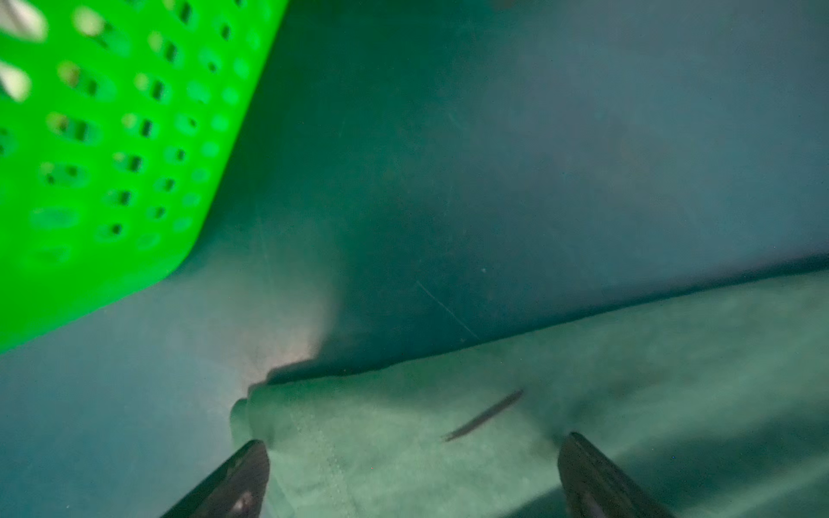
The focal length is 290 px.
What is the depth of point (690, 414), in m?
0.104
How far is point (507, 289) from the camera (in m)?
0.105
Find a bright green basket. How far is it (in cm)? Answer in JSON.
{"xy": [128, 78], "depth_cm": 6.3}
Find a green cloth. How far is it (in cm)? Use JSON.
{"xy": [686, 369], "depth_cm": 10.2}
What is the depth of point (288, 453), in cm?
11.1
